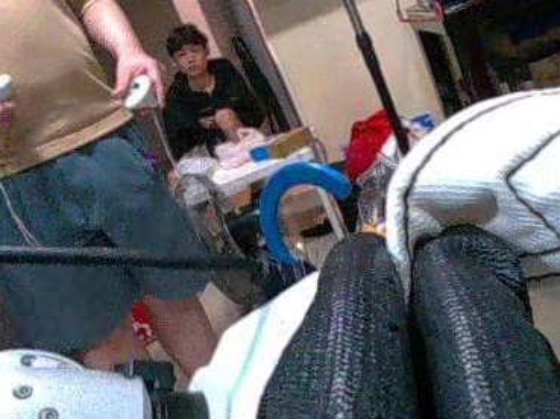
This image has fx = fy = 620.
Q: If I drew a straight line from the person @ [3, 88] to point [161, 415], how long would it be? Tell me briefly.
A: 90.8 cm
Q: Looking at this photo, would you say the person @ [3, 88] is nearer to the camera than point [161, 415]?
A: no
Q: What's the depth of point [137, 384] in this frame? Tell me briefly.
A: Roughly 22.6 cm.
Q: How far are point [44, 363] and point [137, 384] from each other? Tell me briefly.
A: approx 3.1 cm
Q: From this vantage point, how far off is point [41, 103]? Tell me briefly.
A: Close to 107.2 cm.
